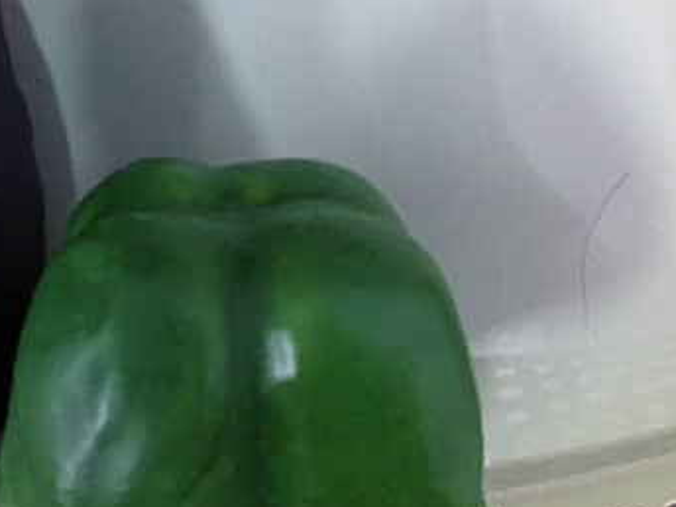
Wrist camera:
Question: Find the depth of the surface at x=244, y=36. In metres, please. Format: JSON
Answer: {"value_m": 0.141}

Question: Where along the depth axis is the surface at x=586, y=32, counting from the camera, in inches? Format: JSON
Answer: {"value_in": 5.8}

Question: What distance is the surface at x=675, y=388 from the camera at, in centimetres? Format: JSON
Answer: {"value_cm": 19.2}

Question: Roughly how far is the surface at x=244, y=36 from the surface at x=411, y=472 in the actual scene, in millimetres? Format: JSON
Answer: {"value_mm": 104}

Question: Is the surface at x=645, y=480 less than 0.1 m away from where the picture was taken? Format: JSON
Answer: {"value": false}

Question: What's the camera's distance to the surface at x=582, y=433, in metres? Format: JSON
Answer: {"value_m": 0.195}

